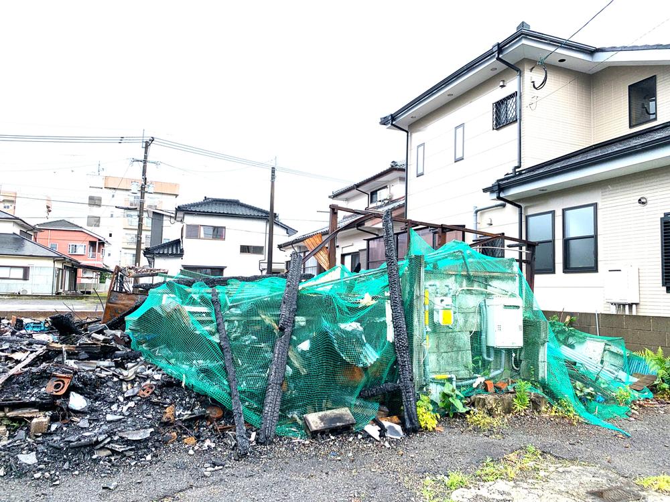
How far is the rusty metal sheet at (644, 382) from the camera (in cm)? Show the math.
Opposite edges: (633, 375), (656, 375)
Actual span ≈ 32.5 cm
Apparent span = 656 - 633 = 23 px
Focal length ≈ 440 px
Distance = focal length × actual span / apparent span = 440 × 32.5 / 23 = 621.7 cm
